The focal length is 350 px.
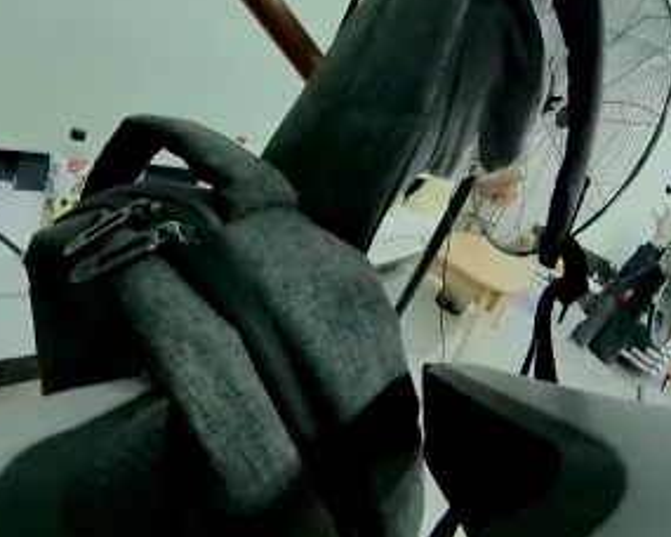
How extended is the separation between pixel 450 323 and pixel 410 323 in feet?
1.008

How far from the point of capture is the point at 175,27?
25.97 inches

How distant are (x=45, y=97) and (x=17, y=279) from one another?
38.4cm

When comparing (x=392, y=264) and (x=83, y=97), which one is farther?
(x=392, y=264)

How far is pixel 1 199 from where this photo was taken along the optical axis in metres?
0.564

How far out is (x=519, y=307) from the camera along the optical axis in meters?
2.625

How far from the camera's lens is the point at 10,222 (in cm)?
54.1

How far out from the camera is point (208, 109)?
879 millimetres

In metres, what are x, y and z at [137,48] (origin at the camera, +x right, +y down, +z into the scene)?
(-0.446, -0.486, 0.626)

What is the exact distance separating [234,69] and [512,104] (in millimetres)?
910

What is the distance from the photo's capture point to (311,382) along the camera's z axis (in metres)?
0.094

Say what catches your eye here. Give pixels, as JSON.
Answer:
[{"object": "backpack", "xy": [255, 382]}]

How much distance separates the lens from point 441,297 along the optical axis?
2.268m

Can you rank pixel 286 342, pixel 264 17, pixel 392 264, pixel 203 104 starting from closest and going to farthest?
pixel 286 342 → pixel 264 17 → pixel 203 104 → pixel 392 264

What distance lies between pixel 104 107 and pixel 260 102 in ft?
1.599

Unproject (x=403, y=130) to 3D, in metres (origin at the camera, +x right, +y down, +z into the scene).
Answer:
(0.024, -0.047, 0.115)

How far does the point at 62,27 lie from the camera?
478 mm

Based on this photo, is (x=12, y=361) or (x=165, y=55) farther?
(x=165, y=55)
